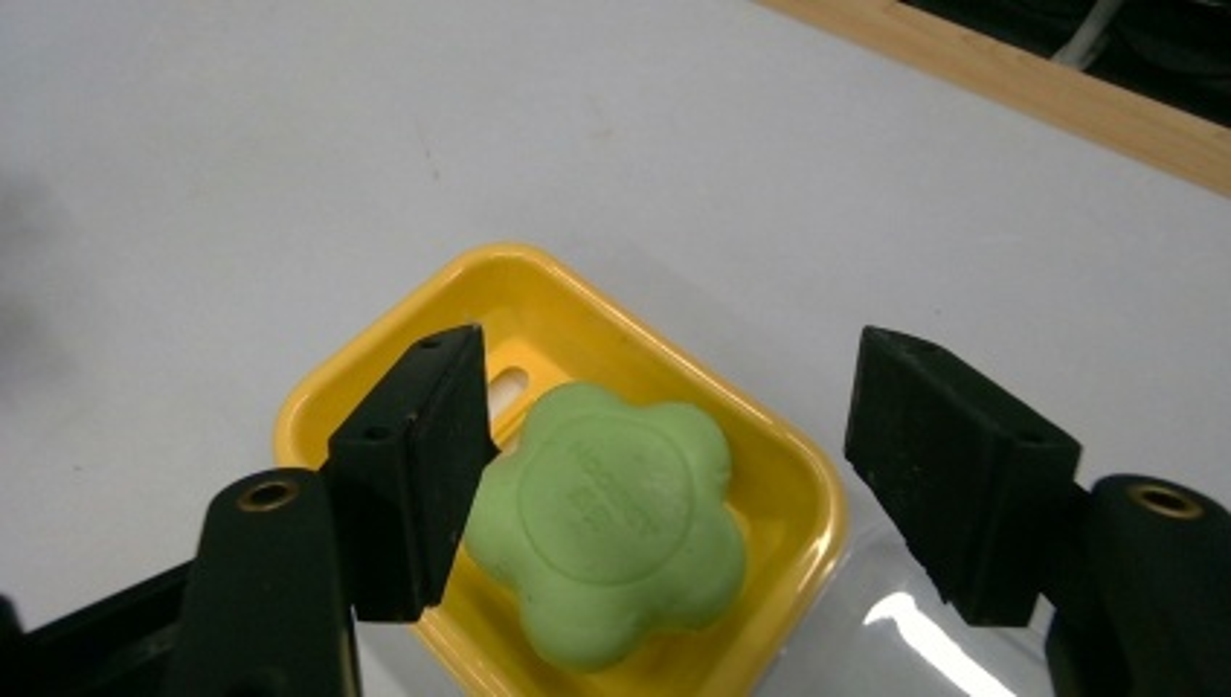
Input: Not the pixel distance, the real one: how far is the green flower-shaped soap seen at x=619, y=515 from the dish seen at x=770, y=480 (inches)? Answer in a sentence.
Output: That's roughly 2 inches.
